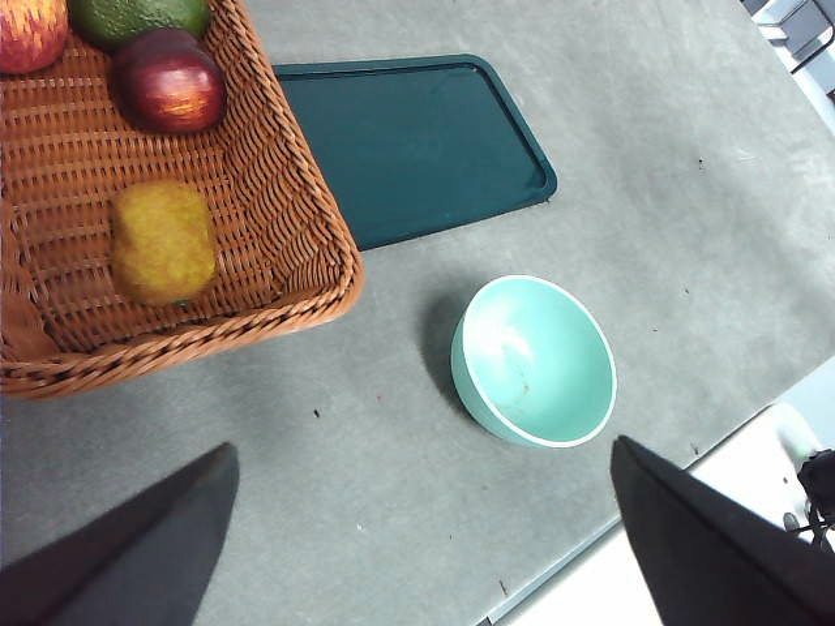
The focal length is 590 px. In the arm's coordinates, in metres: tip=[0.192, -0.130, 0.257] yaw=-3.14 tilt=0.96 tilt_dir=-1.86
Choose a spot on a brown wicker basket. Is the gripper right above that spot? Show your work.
Brown wicker basket: pixel (288, 257)
Spot straight below the gripper: (256, 589)
Gap right in the image ≈ -0.013 m (as if seen from straight overhead; perspective puts the point's pixel right of the landing spot)
Gap up in the image ≈ 0.185 m
Image right, in the arm's axes = (cos(yaw), sin(yaw)) = (cos(-3.14), sin(-3.14)) = (-1.000, -0.002)
Image up, in the arm's axes = (-sin(yaw), cos(yaw)) = (0.002, -1.000)
Move = gap right * image right + gap up * image up = -0.013 * (-1.000, -0.002) + 0.185 * (0.002, -1.000) = (0.013, -0.185) m
Goal = tip + move = (0.192, -0.130) + (0.013, -0.185) = (0.205, -0.315) m
Distance to move = sqrt(0.013^2 + (-0.185)^2) = 0.185 m
Lined up (within 0.02 m)? 0.185 >= 0.02, so no
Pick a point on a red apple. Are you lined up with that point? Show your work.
Red apple: pixel (166, 78)
Spot straight below the gripper: (256, 589)
Gap right in the image ≈ -0.101 m
Gap up in the image ≈ 0.256 m
Image right, in the arm's axes = (cos(yaw), sin(yaw)) = (cos(-3.14), sin(-3.14)) = (-1.000, -0.002)
Image up, in the arm's axes = (-sin(yaw), cos(yaw)) = (0.002, -1.000)
Move = gap right * image right + gap up * image up = -0.101 * (-1.000, -0.002) + 0.256 * (0.002, -1.000) = (0.102, -0.256) m
Goal = tip + move = (0.192, -0.130) + (0.102, -0.256) = (0.294, -0.386) m
Distance to move = sqrt(0.102^2 + (-0.256)^2) = 0.276 m
Lined up (within 0.02 m)? 0.276 >= 0.02, so no
